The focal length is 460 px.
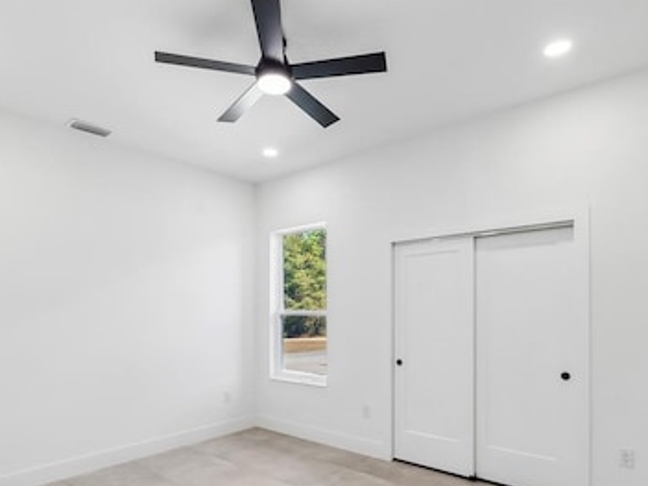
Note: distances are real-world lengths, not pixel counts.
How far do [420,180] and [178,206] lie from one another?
7.84ft

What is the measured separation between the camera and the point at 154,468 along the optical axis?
3.77m

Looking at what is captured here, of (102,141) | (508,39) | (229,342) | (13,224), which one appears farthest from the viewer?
(229,342)

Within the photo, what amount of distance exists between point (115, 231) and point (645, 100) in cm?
416

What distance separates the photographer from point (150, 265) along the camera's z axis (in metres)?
4.40

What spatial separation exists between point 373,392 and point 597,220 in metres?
2.31

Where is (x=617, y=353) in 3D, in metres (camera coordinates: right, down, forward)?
(1.92, 0.74, 3.00)

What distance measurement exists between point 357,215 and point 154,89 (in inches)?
82.9

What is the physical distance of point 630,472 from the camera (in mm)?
2855

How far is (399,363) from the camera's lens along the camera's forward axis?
414cm

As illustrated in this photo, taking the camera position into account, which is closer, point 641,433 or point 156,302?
point 641,433

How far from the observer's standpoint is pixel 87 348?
152 inches

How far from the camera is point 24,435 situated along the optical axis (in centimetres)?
339

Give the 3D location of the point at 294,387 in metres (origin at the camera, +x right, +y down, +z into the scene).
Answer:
(-0.32, 1.57, 4.83)

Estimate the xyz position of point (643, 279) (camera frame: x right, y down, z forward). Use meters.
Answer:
(2.03, 0.25, 2.97)

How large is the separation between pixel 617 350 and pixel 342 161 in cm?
289

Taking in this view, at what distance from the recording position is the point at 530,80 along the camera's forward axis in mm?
3289

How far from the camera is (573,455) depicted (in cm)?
313

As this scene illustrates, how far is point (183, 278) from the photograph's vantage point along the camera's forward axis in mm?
4679

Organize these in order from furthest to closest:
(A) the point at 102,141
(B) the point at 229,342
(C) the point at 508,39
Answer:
(B) the point at 229,342 → (A) the point at 102,141 → (C) the point at 508,39

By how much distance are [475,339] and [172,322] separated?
9.35ft

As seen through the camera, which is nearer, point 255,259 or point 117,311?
point 117,311

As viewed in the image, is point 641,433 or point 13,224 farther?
point 13,224
